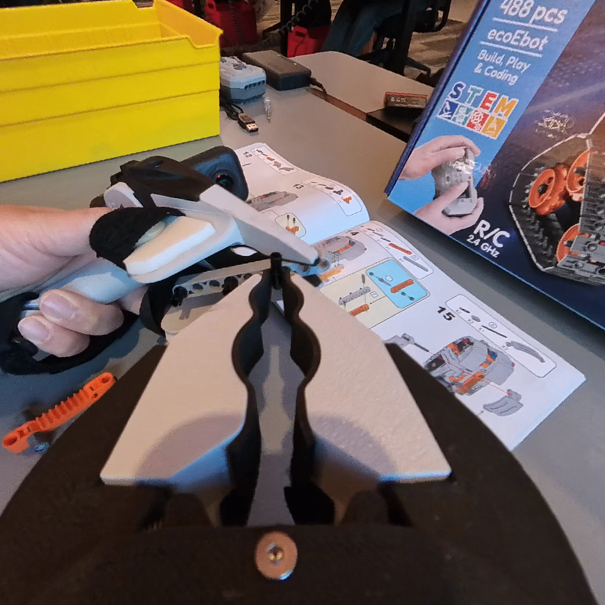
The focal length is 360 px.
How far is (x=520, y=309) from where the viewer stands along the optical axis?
25.6cm

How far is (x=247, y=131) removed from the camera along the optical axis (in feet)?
1.413

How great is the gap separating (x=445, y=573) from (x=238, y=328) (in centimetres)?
6.9

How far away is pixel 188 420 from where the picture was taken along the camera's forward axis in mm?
73

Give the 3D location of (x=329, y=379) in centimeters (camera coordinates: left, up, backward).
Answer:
(-0.6, -1.8, -8.5)

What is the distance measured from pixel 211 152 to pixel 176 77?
15.5cm

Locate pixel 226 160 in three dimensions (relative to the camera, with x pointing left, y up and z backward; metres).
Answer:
(0.057, 0.104, -0.261)

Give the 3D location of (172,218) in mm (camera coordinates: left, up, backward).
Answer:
(64, 40, -169)

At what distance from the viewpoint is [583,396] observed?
212 mm

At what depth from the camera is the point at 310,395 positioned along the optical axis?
0.263ft

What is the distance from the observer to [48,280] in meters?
0.173

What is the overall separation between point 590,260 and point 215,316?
0.223 meters

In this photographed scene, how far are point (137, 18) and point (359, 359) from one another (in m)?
0.580

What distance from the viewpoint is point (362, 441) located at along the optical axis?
7.1cm

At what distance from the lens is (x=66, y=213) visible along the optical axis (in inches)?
6.12

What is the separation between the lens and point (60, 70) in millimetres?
296
